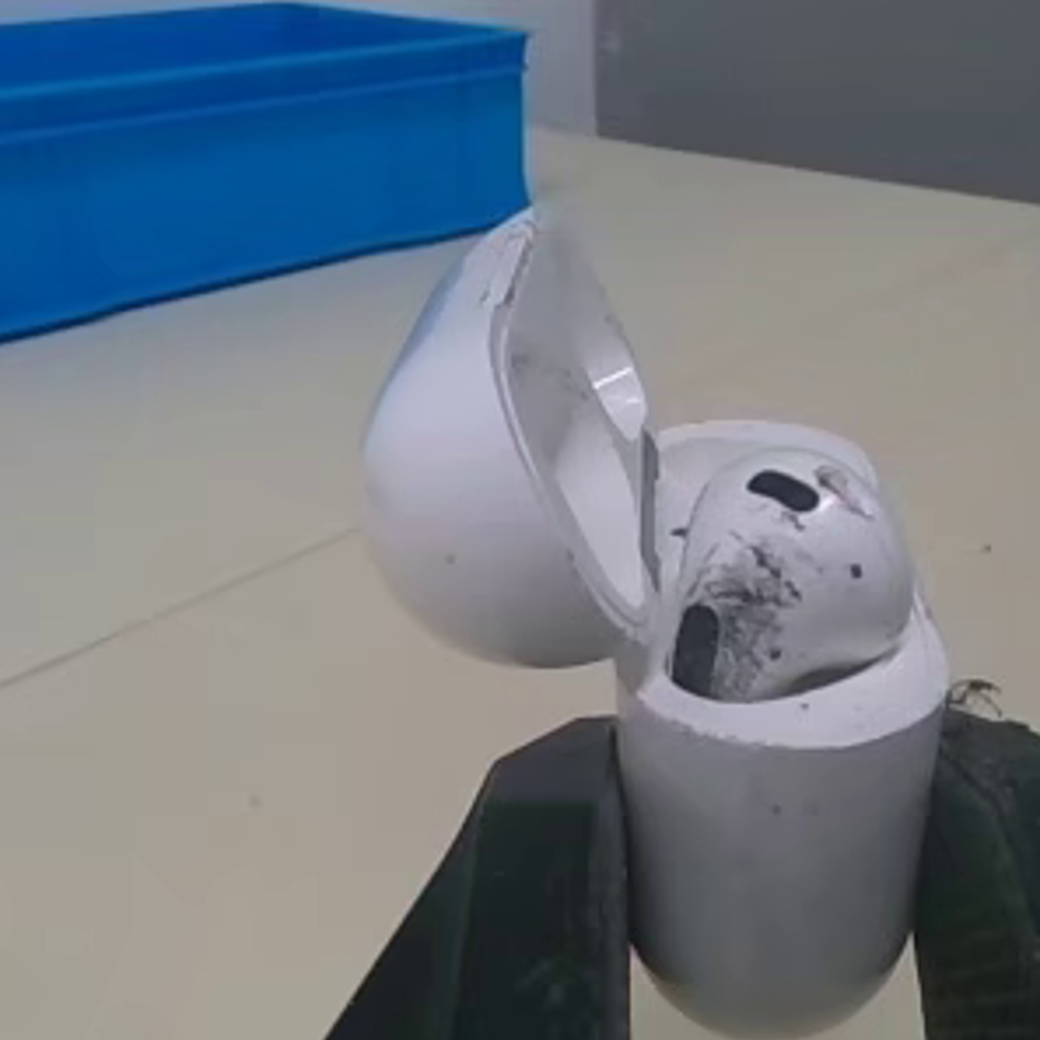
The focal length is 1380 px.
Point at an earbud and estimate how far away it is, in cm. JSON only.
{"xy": [789, 597], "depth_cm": 7.6}
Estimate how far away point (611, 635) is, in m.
0.076
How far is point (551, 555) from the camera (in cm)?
7.2
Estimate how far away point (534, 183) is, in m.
0.690
